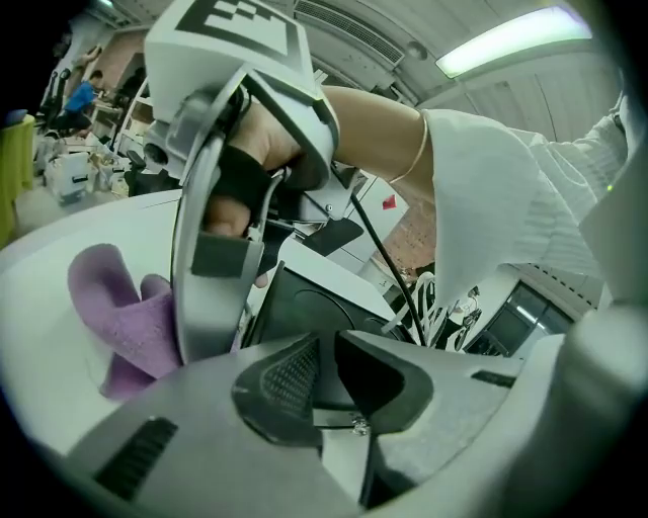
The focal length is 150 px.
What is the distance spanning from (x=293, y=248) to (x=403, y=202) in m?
1.632

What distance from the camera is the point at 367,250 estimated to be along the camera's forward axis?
182.0 centimetres

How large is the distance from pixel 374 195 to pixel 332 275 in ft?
4.445

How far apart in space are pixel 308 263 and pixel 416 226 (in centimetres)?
277.4

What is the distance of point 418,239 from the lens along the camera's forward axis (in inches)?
105.95

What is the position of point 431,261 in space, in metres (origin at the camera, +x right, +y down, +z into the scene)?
(2.319, 0.087, 2.984)

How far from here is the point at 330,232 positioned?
1208 millimetres

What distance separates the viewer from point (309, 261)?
48.6 cm

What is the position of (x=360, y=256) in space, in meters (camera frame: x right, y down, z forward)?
(0.426, -0.014, 1.848)

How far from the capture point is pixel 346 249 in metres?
1.774

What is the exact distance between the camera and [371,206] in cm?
159.2

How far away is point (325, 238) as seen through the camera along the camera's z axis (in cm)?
115.1

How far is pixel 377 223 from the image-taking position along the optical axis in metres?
1.683

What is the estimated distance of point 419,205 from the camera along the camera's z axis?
2403 millimetres

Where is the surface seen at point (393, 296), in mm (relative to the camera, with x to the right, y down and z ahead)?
(1230, 723, 2632)
